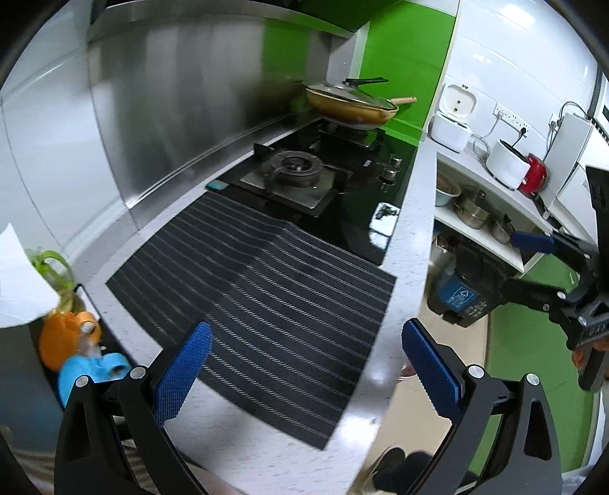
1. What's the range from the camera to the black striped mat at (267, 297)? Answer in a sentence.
As far as I can tell, the black striped mat at (267, 297) is 33.9 cm from the camera.
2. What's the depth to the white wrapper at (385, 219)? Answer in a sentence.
The distance from the camera to the white wrapper at (385, 219) comes out to 47.3 cm.
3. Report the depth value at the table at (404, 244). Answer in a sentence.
The picture puts the table at (404, 244) at a depth of 44.6 cm.
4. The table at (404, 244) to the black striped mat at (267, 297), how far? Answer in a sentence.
From the table at (404, 244) to the black striped mat at (267, 297) it is 29.0 cm.
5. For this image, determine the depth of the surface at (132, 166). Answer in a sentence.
Seen from the camera, the surface at (132, 166) lies at a depth of 31.9 cm.
